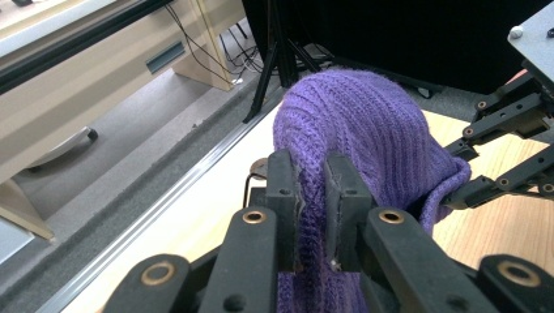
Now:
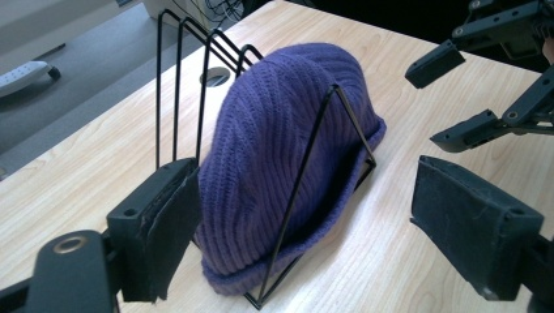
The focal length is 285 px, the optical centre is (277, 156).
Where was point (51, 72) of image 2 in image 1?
[90, 134]
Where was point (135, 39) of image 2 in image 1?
[163, 96]
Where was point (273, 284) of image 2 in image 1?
out of view
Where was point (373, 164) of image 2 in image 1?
hidden
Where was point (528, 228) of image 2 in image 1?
on the gripper
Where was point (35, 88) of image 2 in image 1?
[77, 150]
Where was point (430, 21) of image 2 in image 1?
[446, 62]
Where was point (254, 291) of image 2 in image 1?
out of view
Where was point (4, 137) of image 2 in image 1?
[51, 200]
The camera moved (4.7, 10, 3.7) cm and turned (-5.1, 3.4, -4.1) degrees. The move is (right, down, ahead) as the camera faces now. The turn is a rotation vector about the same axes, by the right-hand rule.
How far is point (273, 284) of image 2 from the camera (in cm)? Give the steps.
In image 1: out of view, so can't triangulate
Estimated depth ≈ 25.3 cm
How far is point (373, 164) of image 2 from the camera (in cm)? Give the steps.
In image 1: hidden, so can't triangulate
Estimated depth ≈ 31.6 cm
